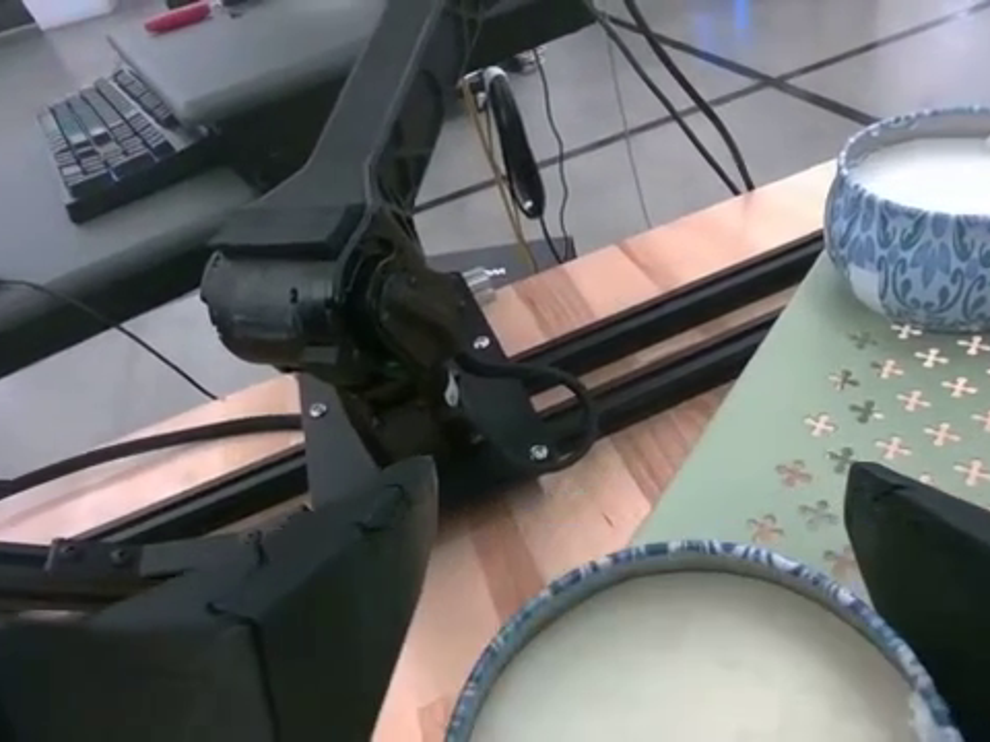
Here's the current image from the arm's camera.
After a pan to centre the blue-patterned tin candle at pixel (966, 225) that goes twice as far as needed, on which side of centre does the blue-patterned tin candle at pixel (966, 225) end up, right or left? left
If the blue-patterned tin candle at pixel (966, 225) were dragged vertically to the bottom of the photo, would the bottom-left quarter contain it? no
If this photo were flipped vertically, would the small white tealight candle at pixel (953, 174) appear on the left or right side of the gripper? right
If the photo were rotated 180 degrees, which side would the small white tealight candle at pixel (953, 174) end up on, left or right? left
